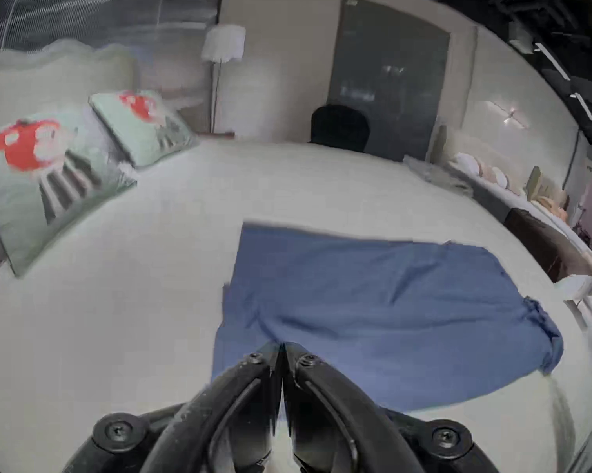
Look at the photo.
<question>In this image, is the T-shirt at (378, 309) over 0.6m away from the camera?</question>
<answer>Nope</answer>
<question>In this image, is the spot at pixel (409, 94) over 0.9m away from the camera?</question>
<answer>Yep</answer>
<question>In this image, is the spot at pixel (122, 210) over 0.8m away from the camera?</question>
<answer>Nope</answer>
<question>In this image, is the spot at pixel (198, 96) over 4m away from the camera?</question>
<answer>Nope</answer>
<question>In this image, is the spot at pixel (298, 69) over 5m away from the camera?</question>
<answer>Nope</answer>
<question>In this image, is the spot at pixel (457, 341) over 0.17m away from the camera?</question>
<answer>Yep</answer>
<question>Distance of the spot at pixel (122, 210) relative to the spot at pixel (430, 128)?</question>
<answer>3.22m</answer>
